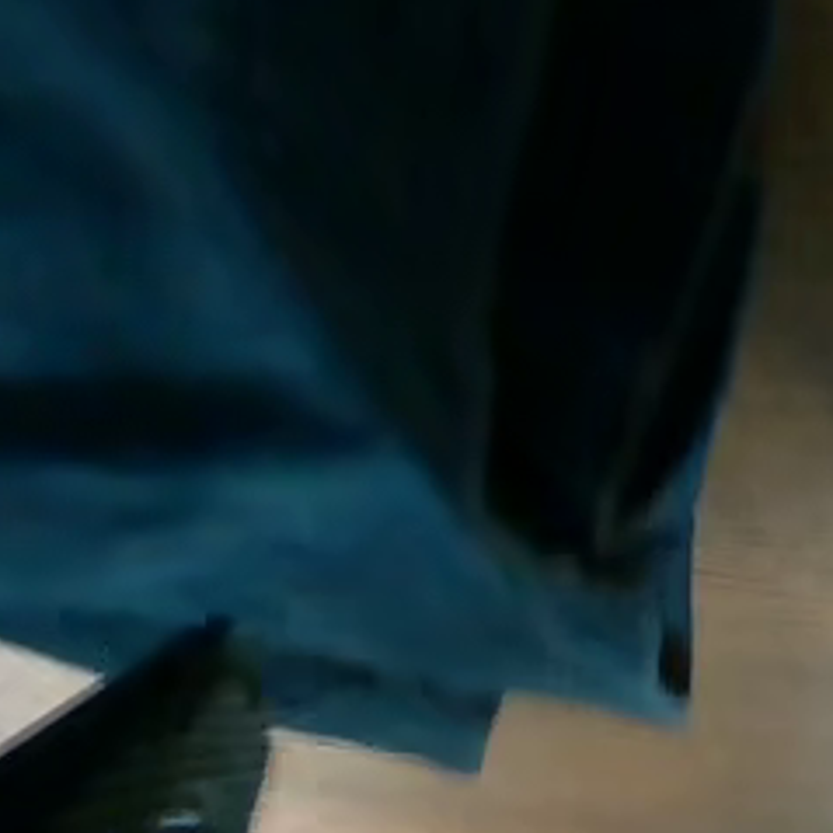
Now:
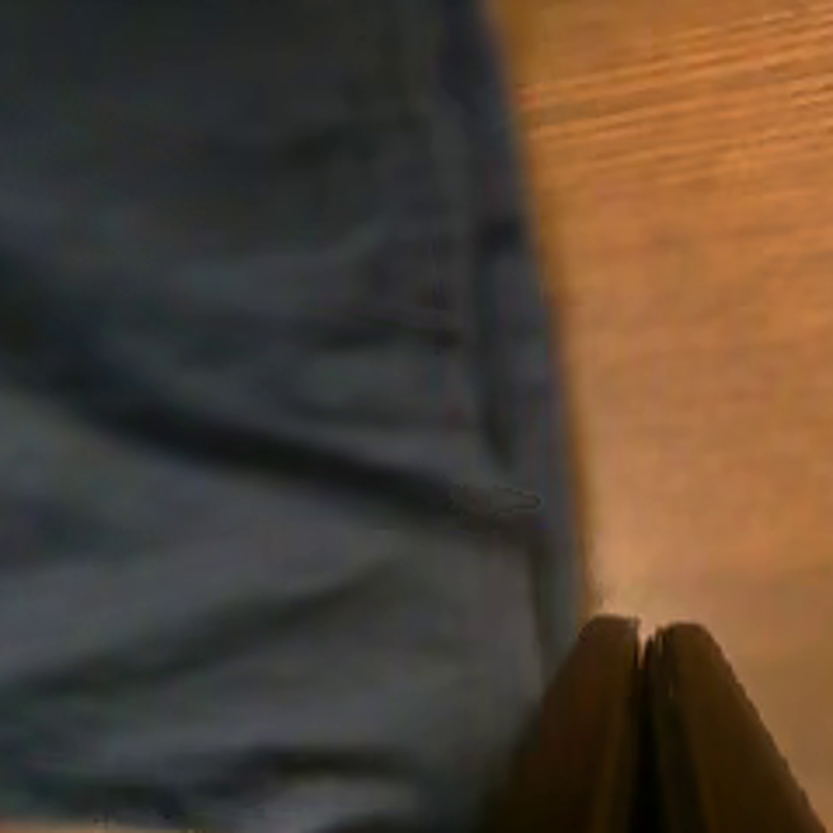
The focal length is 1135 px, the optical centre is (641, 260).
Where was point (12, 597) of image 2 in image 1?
out of view
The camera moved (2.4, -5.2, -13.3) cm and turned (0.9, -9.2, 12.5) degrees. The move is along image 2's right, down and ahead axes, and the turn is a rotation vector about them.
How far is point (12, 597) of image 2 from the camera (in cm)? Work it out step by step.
Match in image 1: out of view, so can't triangulate
Depth by eye ≈ 28.5 cm
